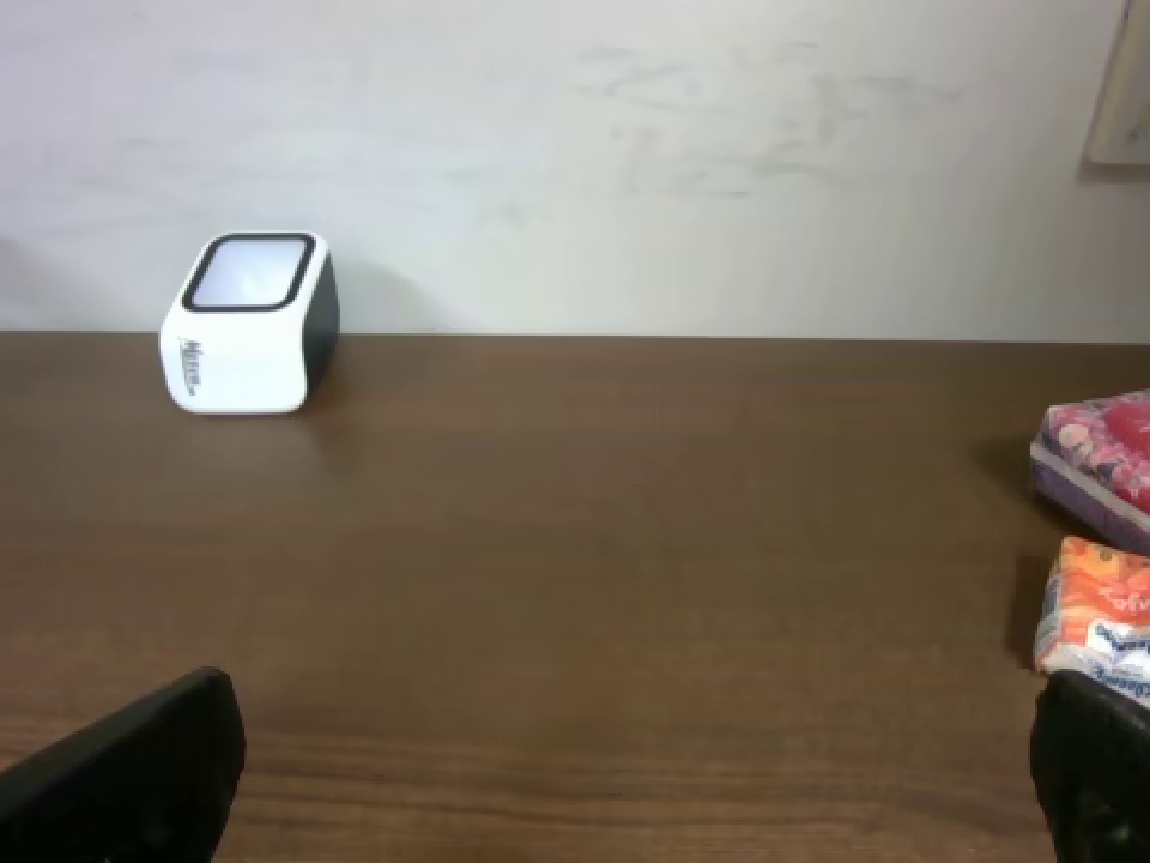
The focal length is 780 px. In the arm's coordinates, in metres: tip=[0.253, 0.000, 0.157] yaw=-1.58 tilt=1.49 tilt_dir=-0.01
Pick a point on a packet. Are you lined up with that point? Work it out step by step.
Packet: pixel (1120, 619)
Where the gripper would land if lowered straight down: below the image
Gap right in the image ≈ 0.206 m
Gap up in the image ≈ 0.177 m
Image right, in the arm's axes = (cos(yaw), sin(yaw)) = (cos(-1.58), sin(-1.58)) = (-0.009, -1.000)
Image up, in the arm's axes = (-sin(yaw), cos(yaw)) = (1.000, -0.009)
Move = gap right · image right + gap up · image up = 0.206 · (-0.009, -1.000) + 0.177 · (1.000, -0.009) = (0.175, -0.208) m
New position = tip + move = (0.253, 0.000) + (0.175, -0.208) = (0.428, -0.208) m
Length of the move = √(0.175² + (-0.208)²) = 0.272 m
Lined up (within 0.02 m)? 0.272 ≥ 0.02, so no
